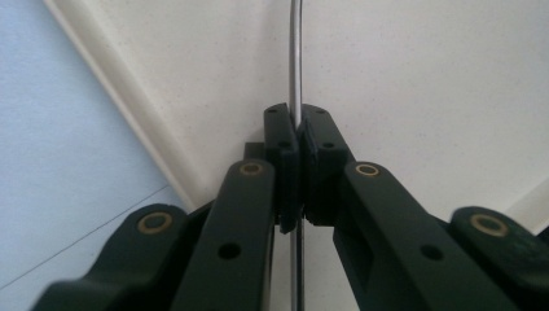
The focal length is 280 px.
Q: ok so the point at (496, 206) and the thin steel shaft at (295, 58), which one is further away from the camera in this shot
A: Comparing the point at (496, 206) with the thin steel shaft at (295, 58), the object at greater depth is the point at (496, 206).
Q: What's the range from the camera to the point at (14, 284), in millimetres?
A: In this image, the depth of the point at (14, 284) is roughly 101 mm.
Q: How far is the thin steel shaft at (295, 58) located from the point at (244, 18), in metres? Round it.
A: The real-world distance between the thin steel shaft at (295, 58) and the point at (244, 18) is approximately 0.03 m.
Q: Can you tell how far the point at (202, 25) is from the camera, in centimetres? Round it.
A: The z-distance from the camera to the point at (202, 25) is 11 cm.
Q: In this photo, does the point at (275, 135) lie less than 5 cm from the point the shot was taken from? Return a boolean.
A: false
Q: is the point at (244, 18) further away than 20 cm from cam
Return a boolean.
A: false
